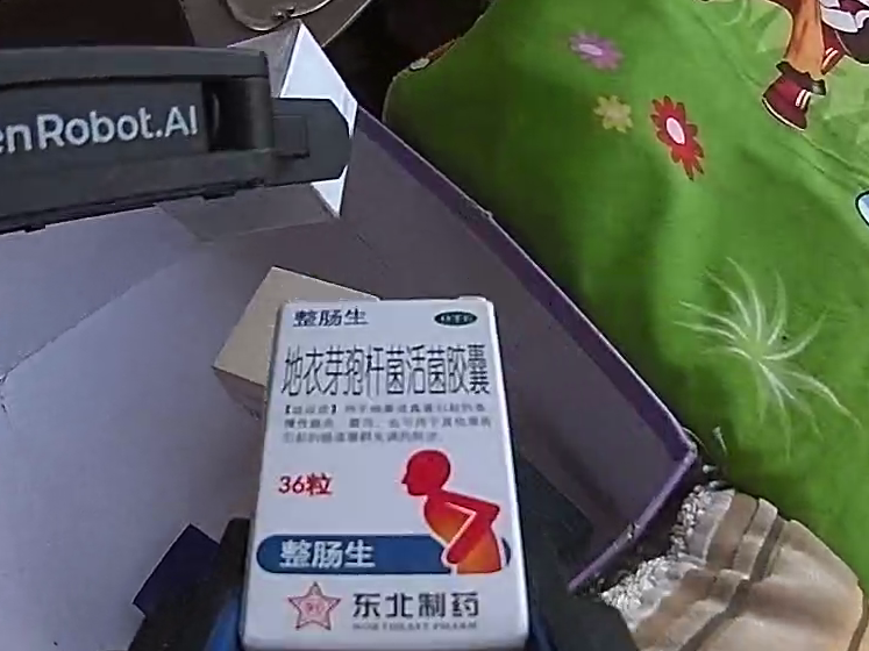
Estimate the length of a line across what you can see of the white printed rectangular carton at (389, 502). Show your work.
Real size ≈ 3.8 cm
Edges: (257, 502), (517, 502)
Apparent size = 517 - 257 = 260 px
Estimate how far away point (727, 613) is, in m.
0.16
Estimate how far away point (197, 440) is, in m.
0.36
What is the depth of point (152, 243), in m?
0.40
